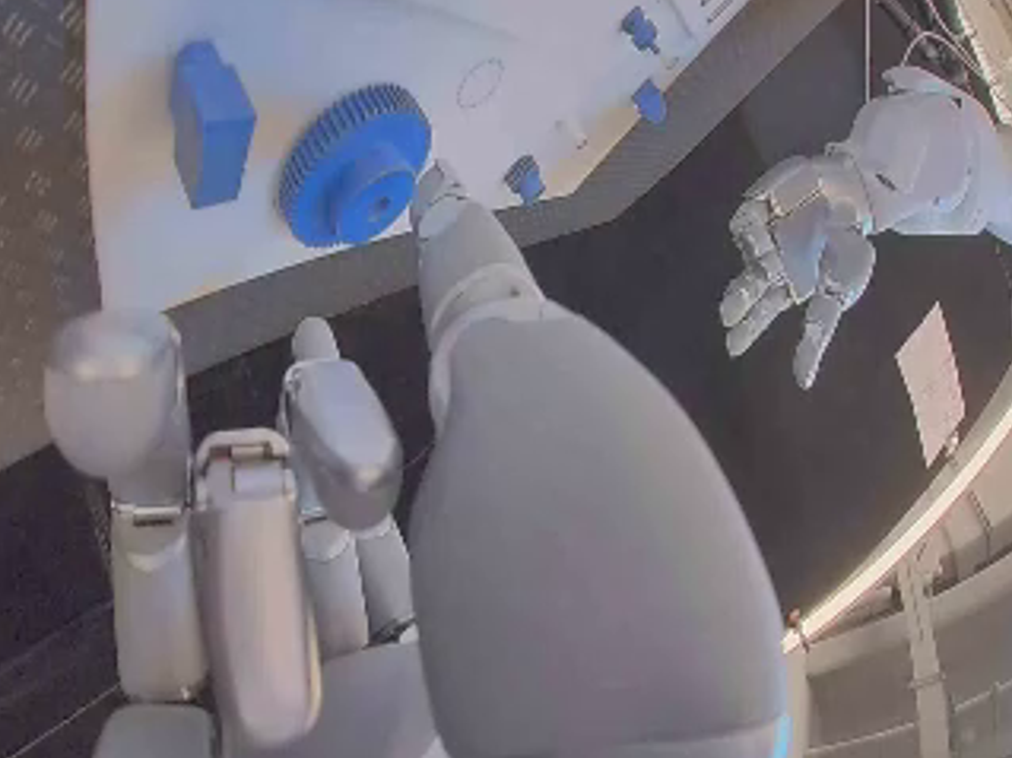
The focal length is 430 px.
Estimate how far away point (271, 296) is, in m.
0.204
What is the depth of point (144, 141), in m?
0.084
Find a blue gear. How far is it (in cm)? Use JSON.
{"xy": [360, 163], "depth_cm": 13.1}
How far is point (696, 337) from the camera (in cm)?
90.5
